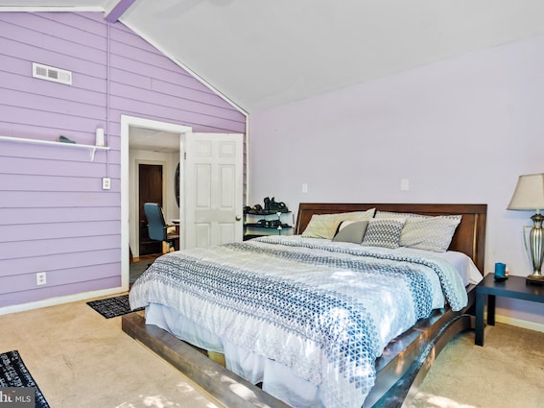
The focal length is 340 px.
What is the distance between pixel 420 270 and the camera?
213 centimetres

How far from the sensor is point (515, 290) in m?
2.45

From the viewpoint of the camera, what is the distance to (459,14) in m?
2.84

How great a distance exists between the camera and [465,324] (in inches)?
109

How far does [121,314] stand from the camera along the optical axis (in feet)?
10.4

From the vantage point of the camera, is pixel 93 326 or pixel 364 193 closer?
pixel 93 326

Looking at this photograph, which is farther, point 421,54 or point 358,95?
point 358,95

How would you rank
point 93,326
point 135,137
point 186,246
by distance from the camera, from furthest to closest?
point 135,137 → point 186,246 → point 93,326

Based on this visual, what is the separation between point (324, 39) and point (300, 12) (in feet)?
1.29

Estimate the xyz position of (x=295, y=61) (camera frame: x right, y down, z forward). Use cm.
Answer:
(27, -166, 395)

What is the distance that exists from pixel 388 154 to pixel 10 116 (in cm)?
380

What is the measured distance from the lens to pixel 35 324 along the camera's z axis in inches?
116

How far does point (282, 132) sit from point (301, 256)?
106 inches

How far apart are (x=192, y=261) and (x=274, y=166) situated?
2730 mm

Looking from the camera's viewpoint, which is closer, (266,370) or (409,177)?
(266,370)

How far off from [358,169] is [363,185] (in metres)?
0.20

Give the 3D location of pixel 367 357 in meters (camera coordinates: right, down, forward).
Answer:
(0.39, 0.62, 1.37)

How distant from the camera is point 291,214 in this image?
470 cm

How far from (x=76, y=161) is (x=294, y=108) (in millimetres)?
2746

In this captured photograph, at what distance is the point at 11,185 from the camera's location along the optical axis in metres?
3.23

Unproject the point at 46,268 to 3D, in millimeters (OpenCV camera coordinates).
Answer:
(-2286, 651, 3453)

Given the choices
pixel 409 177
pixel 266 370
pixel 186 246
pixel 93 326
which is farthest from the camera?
pixel 186 246

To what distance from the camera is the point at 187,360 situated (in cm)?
203
